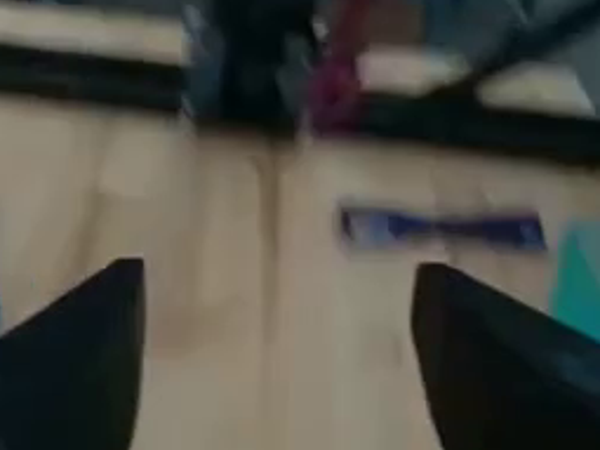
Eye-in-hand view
**Question:** How much farther away does the spot at (384, 116) sit than the spot at (90, 225)?
(1) 305 mm
(2) 153 mm
(3) 77 mm
**Answer:** 2

**Question:** Estimate the distance from the camera to the spot at (83, 444).
(1) 73 mm
(2) 123 mm
**Answer:** 1

**Question:** Estimate how far from the lens the spot at (67, 20) is.
(1) 372 mm
(2) 782 mm
**Answer:** 2

